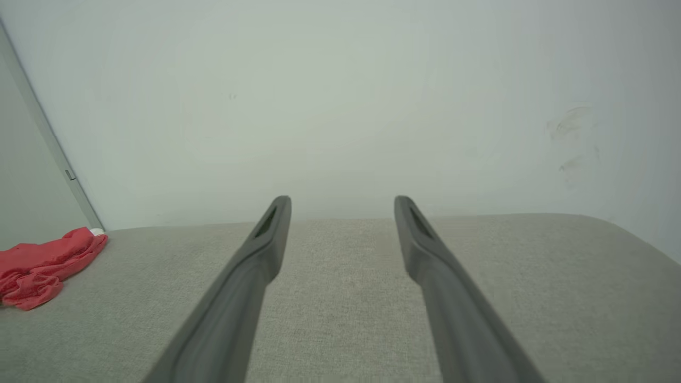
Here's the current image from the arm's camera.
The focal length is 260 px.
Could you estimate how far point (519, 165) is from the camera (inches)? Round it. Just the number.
22
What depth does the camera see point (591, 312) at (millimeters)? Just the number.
241
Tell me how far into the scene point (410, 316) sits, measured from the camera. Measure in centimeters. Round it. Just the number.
26
